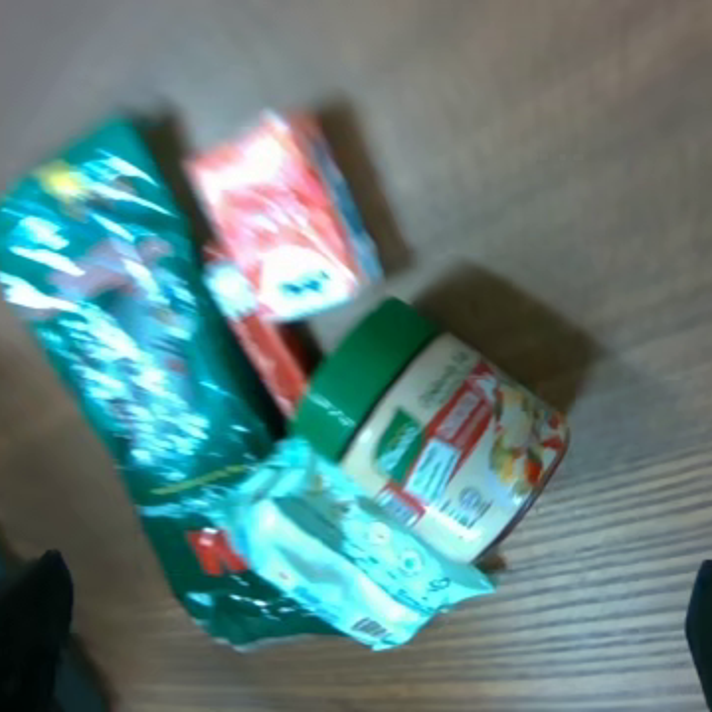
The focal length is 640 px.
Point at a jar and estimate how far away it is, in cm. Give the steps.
Location: (445, 438)
Edge pixels: (329, 357), (528, 503)
Apparent size = sqrt((528 - 329)^2 + (503 - 357)^2) = 247 px
Physical size ≈ 8.4 cm
Depth = focal length * physical size / apparent size = 640 * 8.4 / 247 = 21.8 cm
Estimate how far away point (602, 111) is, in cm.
21.1
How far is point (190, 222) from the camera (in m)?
0.296
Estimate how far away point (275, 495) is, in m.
0.271
